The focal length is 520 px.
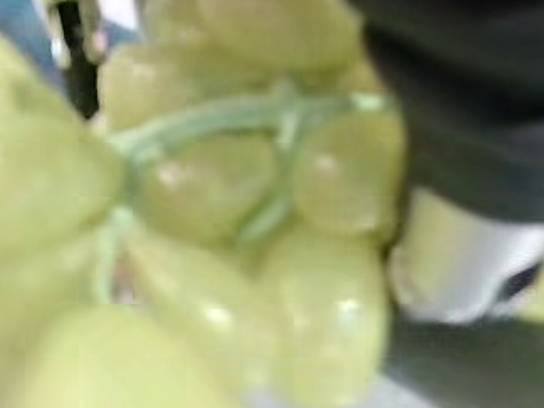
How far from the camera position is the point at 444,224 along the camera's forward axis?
0.09 metres

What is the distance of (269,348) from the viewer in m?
0.10

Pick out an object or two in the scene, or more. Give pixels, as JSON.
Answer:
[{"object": "grapes", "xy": [68, 271]}]

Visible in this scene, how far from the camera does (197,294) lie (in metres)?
0.09

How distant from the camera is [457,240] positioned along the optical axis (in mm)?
87

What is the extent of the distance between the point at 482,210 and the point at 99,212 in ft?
0.20

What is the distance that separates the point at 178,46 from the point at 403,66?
0.156 ft

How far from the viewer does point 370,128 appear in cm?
9.2

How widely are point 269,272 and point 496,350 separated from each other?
78 mm

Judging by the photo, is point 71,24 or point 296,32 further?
point 71,24

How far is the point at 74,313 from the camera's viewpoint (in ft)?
0.28

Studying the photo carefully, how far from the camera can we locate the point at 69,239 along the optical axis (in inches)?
3.49

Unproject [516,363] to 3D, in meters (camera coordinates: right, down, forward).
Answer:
(0.061, 0.041, 0.144)

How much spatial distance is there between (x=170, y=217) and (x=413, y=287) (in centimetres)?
4.7

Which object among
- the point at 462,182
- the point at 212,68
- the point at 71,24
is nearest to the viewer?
the point at 462,182

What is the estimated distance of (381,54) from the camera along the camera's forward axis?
67 millimetres

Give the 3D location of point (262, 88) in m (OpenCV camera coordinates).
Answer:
(-0.002, -0.021, 0.094)
